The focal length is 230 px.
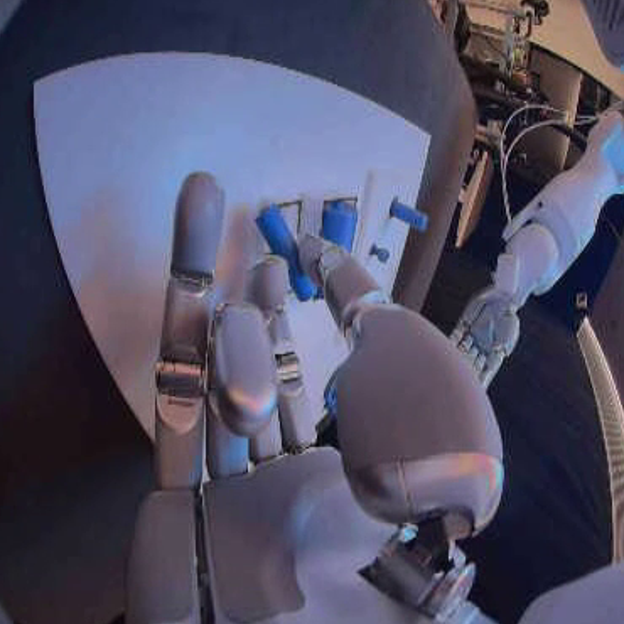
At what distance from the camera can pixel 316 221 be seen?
0.505 feet

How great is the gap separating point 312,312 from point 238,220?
0.378 ft

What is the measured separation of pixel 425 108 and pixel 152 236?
324 millimetres

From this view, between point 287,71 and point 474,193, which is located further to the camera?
point 474,193

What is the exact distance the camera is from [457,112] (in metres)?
0.321

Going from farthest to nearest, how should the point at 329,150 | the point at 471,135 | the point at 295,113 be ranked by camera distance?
the point at 471,135
the point at 329,150
the point at 295,113

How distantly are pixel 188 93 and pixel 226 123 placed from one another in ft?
0.081

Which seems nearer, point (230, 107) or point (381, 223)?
point (230, 107)

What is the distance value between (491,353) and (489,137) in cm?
124.0

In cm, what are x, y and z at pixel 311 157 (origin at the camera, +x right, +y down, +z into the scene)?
(-0.1, -8.7, 14.5)

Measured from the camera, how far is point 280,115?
0.381ft

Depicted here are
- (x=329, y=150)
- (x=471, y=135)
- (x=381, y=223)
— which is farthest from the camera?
(x=471, y=135)

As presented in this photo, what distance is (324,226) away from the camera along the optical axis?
0.512 ft

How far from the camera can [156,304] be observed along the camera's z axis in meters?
0.109

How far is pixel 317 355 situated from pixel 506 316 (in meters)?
0.313

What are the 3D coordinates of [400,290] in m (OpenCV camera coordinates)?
(0.176, -0.034, 0.425)

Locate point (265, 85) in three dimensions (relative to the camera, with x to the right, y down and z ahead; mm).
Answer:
(-27, -102, 101)

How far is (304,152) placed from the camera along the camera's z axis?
14.0cm

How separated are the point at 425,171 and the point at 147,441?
42.8 cm

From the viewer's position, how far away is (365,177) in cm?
19.7

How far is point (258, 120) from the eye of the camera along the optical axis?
0.357 ft

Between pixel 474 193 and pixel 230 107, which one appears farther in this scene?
pixel 474 193

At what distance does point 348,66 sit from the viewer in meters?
0.131
